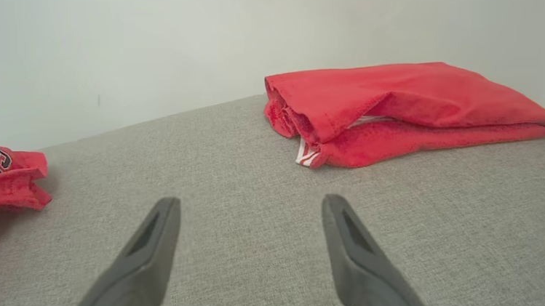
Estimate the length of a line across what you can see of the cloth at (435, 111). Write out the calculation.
Real size ≈ 22.2 cm
Edges: (271, 123), (536, 104)
Size in pixels = √((536 - 271)² + (123 - 104)²) = 266 px
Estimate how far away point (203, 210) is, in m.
0.25
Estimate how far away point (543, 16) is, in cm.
62.3
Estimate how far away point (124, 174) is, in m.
0.31
